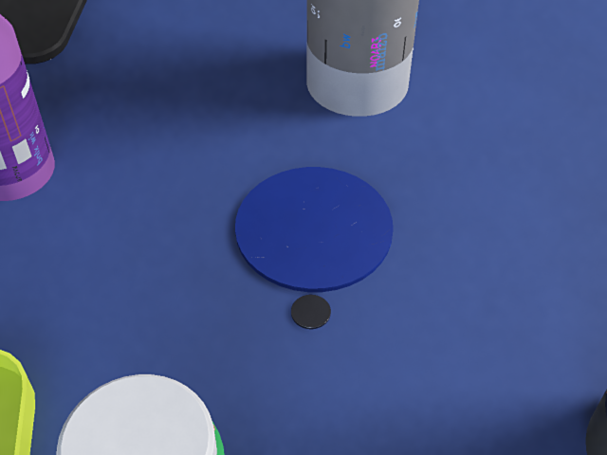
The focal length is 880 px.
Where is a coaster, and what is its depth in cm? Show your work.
Pixel: (314, 229)
Edge pixels: (235, 229), (393, 229)
Size in the image = 393 − 235 = 158 px
True size ≈ 10.0 cm
Depth = focal length × true size ÷ size in the image = 880 × 10.0 ÷ 158 = 55.7 cm
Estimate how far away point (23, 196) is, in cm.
58.3
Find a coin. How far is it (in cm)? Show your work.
Pixel: (310, 311)
Edge pixels: (291, 311), (330, 311)
Size in the image = 330 − 291 = 39 px
True size ≈ 2.3 cm
Depth = focal length × true size ÷ size in the image = 880 × 2.3 ÷ 39 = 51.9 cm
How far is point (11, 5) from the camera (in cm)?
69.9
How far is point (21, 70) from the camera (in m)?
0.530
